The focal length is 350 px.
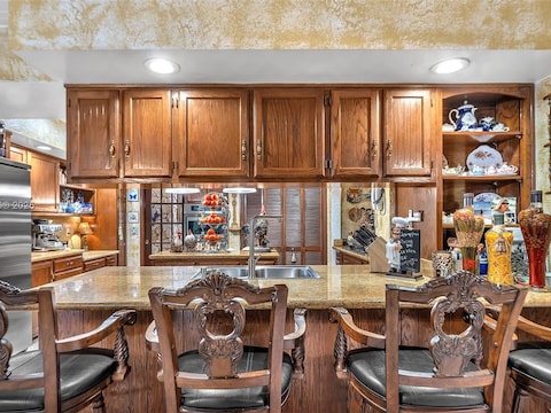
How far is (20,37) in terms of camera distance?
1.70 meters

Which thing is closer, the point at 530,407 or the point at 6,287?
the point at 6,287

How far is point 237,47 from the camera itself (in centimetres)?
182

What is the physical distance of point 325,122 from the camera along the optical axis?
2.32 m

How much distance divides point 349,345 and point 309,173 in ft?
3.47

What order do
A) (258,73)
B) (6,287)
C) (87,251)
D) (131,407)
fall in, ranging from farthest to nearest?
1. (87,251)
2. (258,73)
3. (131,407)
4. (6,287)

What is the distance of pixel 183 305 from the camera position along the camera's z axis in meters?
1.06

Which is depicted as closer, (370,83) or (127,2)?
(127,2)

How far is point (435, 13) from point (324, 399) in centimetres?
205

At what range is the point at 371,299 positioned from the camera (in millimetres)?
1618

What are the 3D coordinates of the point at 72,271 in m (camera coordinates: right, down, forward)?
(-2.45, 0.78, 4.13)

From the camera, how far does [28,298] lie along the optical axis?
1044mm

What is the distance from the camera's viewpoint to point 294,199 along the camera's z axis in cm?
582

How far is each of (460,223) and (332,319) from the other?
92 cm

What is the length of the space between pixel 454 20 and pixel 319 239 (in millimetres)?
4207

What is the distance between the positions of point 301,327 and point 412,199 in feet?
6.03

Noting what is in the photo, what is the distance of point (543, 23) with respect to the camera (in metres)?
1.91

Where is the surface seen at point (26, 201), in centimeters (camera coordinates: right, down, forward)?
(-224, -5, 305)

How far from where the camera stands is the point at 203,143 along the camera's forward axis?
228cm

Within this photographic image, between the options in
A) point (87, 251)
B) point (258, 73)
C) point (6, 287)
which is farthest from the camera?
point (87, 251)

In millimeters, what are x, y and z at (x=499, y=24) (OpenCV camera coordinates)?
(1151, -937, 1892)

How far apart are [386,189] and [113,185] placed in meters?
2.63

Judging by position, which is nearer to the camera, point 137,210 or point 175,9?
point 175,9
